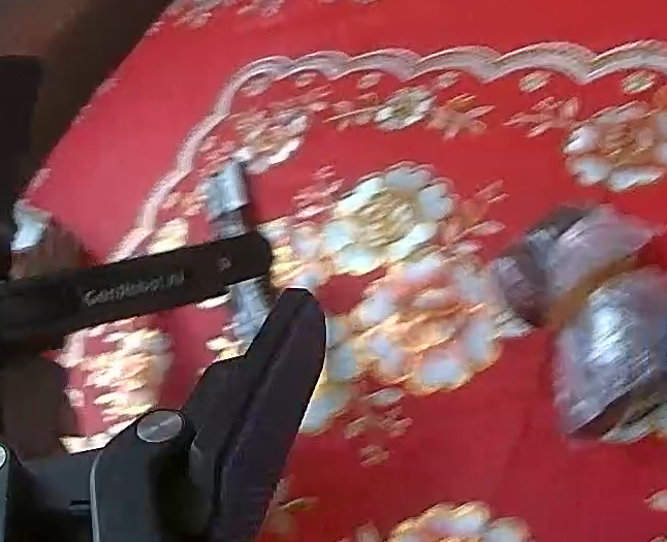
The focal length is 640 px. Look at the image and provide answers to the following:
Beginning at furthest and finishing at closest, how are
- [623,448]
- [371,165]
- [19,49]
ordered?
[19,49] > [371,165] > [623,448]

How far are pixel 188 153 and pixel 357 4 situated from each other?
0.481 ft

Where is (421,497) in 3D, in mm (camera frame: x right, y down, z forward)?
(26, 76, 203)

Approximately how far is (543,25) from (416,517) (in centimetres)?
23.0

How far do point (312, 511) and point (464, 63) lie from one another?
21.8cm

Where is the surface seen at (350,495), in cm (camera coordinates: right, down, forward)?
(0.3, 8.0, 21.9)

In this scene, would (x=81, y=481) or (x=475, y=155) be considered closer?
(x=81, y=481)

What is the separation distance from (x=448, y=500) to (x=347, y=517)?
0.128ft

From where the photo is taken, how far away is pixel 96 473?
75 millimetres

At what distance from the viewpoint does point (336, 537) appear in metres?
0.213

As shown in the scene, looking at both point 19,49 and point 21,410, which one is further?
point 19,49

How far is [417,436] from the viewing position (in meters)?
0.215

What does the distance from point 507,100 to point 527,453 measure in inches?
6.22

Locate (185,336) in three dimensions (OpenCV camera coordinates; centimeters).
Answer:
(-7.4, 3.4, 31.1)

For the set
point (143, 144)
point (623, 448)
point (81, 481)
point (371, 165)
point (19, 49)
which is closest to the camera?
point (81, 481)

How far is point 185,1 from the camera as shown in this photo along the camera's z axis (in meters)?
0.579

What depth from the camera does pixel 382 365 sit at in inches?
9.38

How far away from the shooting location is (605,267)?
161mm

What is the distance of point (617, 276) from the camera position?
0.526 ft

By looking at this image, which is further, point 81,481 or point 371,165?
point 371,165

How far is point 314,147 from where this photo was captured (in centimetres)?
32.9

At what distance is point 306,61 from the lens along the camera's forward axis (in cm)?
38.1
